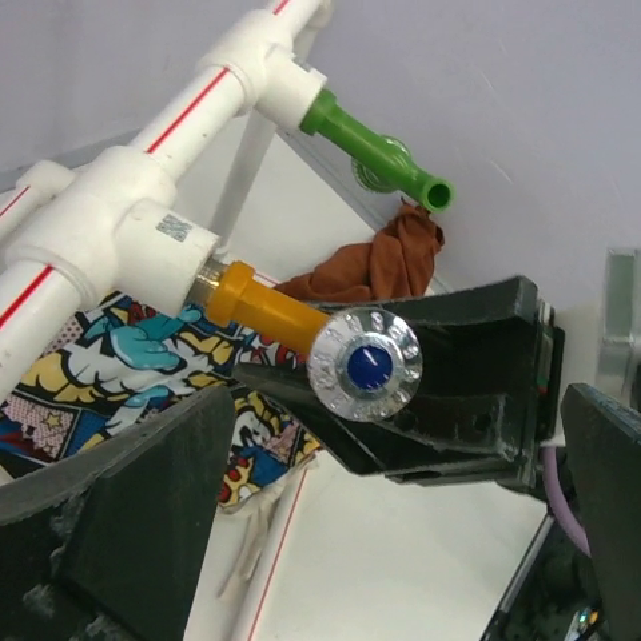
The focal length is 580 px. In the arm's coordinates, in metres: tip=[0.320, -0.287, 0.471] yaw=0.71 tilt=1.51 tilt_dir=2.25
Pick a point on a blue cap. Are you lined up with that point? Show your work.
Blue cap: pixel (369, 367)
Going straight down, the gripper lands at: (156, 630)
Error right in the image ≈ 0.004 m
Error up in the image ≈ 0.025 m
Image right, in the arm's axes = (cos(yaw), sin(yaw)) = (cos(0.71), sin(0.71)) = (0.758, 0.652)
Image up, in the arm's axes = (-sin(yaw), cos(yaw)) = (-0.652, 0.758)
Move = error right × image right + error up × image up = 0.004 × (0.758, 0.652) + 0.025 × (-0.652, 0.758) = (-0.013, 0.022) m
Goal = tip + move = (0.320, -0.287) + (-0.013, 0.022) = (0.307, -0.265) m
Length of the move = √((-0.013)² + 0.022²) = 0.026 m
Lined up (within 0.02 m)? 0.026 ≥ 0.02, so no
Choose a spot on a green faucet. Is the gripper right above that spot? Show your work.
Green faucet: pixel (389, 172)
Going straight down, the gripper lands at: (156, 630)
Error right in the image ≈ 0.037 m
Error up in the image ≈ 0.199 m
Image right, in the arm's axes = (cos(yaw), sin(yaw)) = (cos(0.71), sin(0.71)) = (0.758, 0.652)
Image up, in the arm's axes = (-sin(yaw), cos(yaw)) = (-0.652, 0.758)
Move = error right × image right + error up × image up = 0.037 × (0.758, 0.652) + 0.199 × (-0.652, 0.758) = (-0.102, 0.175) m
Goal = tip + move = (0.320, -0.287) + (-0.102, 0.175) = (0.218, -0.112) m
Length of the move = √((-0.102)² + 0.175²) = 0.203 m
Lined up (within 0.02 m)? 0.203 ≥ 0.02, so no
